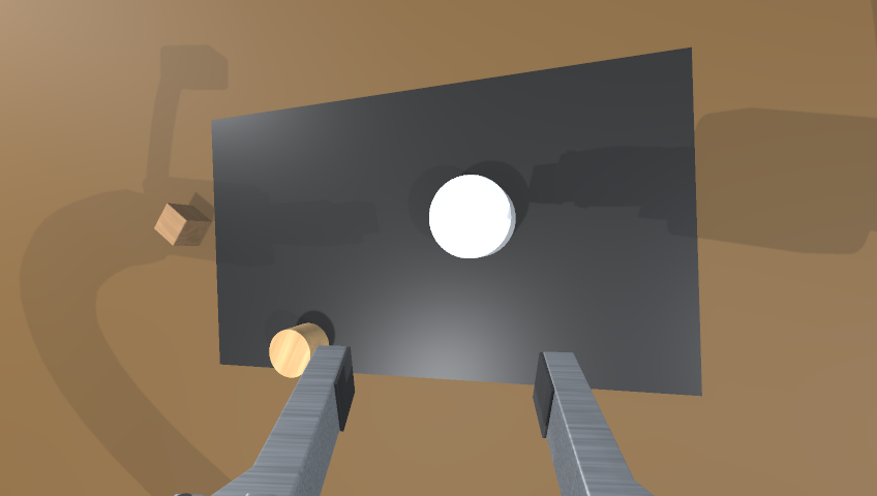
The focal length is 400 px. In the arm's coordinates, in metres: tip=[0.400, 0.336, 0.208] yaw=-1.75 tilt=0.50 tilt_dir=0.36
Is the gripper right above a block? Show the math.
Block: pixel (182, 224)
Going straight down, the gripper lands at: (505, 302)
Error right in the image ≈ -0.261 m
Error up in the image ≈ 0.050 m
Image right, in the arm's axes = (cos(yaw), sin(yaw)) = (cos(-1.75), sin(-1.75)) = (-0.178, -0.984)
Image up, in the arm's axes = (-sin(yaw), cos(yaw)) = (0.984, -0.178)
Move = error right × image right + error up × image up = -0.261 × (-0.178, -0.984) + 0.050 × (0.984, -0.178) = (0.096, 0.248) m
New position = tip + move = (0.400, 0.336) + (0.096, 0.248) = (0.496, 0.584) m
Distance to move = √(0.096² + 0.248²) = 0.266 m
Lined up (within 0.02 m)? 0.266 ≥ 0.02, so no
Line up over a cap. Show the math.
Cap: pixel (472, 217)
Going straight down, the gripper lands at: (505, 302)
Error right in the image ≈ -0.019 m
Error up in the image ≈ 0.058 m
Image right, in the arm's axes = (cos(yaw), sin(yaw)) = (cos(-1.75), sin(-1.75)) = (-0.178, -0.984)
Image up, in the arm's axes = (-sin(yaw), cos(yaw)) = (0.984, -0.178)
Move = error right × image right + error up × image up = -0.019 × (-0.178, -0.984) + 0.058 × (0.984, -0.178) = (0.060, 0.008) m
New position = tip + move = (0.400, 0.336) + (0.060, 0.008) = (0.460, 0.344) m
Distance to move = √(0.060² + 0.008²) = 0.061 m
Lined up already (within 0.02 m)? 0.061 ≥ 0.02, so no
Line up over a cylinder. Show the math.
Cylinder: pixel (295, 348)
Going straight down, the gripper lands at: (505, 302)
Error right in the image ≈ -0.151 m
Error up in the image ≈ -0.041 m
Image right, in the arm's axes = (cos(yaw), sin(yaw)) = (cos(-1.75), sin(-1.75)) = (-0.178, -0.984)
Image up, in the arm's axes = (-sin(yaw), cos(yaw)) = (0.984, -0.178)
Move = error right × image right + error up × image up = -0.151 × (-0.178, -0.984) + (-0.041) × (0.984, -0.178) = (-0.013, 0.156) m
New position = tip + move = (0.400, 0.336) + (-0.013, 0.156) = (0.387, 0.492) m
Distance to move = √((-0.013)² + 0.156²) = 0.157 m
Lined up already (within 0.02 m)? 0.157 ≥ 0.02, so no
